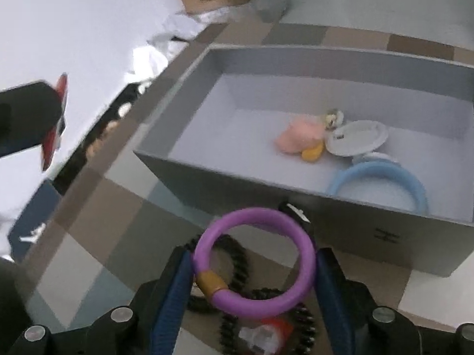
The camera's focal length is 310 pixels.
Would a small pan to the left move the red-rimmed disc at pixel (50, 144) closer to the edge of the picture? no
If you covered the left half of this photo with your hand, would most of the red-rimmed disc at pixel (50, 144) still be visible? no
If a second camera were placed far out along the first camera's view direction, facing back at it, which object would it see as more distant, the pink toy at pixel (305, 133) or the red-rimmed disc at pixel (50, 144)? the red-rimmed disc
